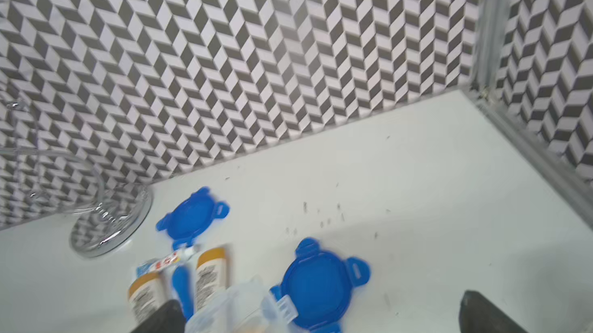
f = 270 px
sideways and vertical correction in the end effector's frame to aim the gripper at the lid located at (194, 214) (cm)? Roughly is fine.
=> It's 19 cm to the left and 19 cm down in the gripper's frame.
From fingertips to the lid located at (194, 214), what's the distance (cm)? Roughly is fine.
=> It measures 40 cm.
